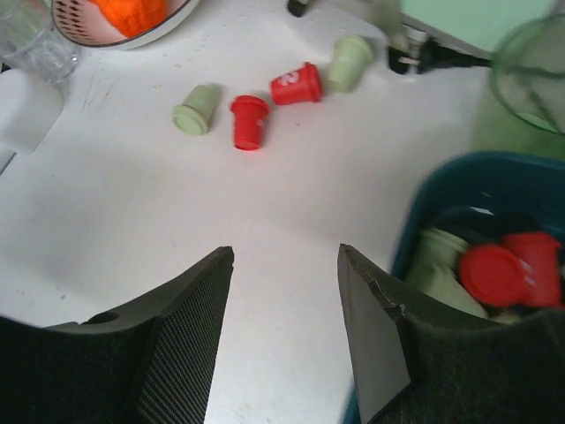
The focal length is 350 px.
Less than 10 centimetres from the camera: is that where the dark teal storage basket near <441, 190> is? (yes/no)
no
What's the length of the vector from the spot at pixel <68, 262> to the dark teal storage basket near <441, 190> in centimeters?
roughly 33.4 centimetres
how far the spot at pixel <341, 262> from the spot at pixel <310, 29>
Use centimeters.
roughly 30.4 centimetres
i need the depth for the spot at pixel <479, 85>
Use centimeters.
roughly 29.6 centimetres
How far would I have to move to get from the spot at pixel <479, 109> to the spot at pixel <478, 194> in a straight line in centimeters?
roughly 5.8 centimetres
Compare the depth of the spot at pixel <310, 29> and the spot at pixel <479, 109>; which is closer to the camera?
the spot at pixel <479, 109>
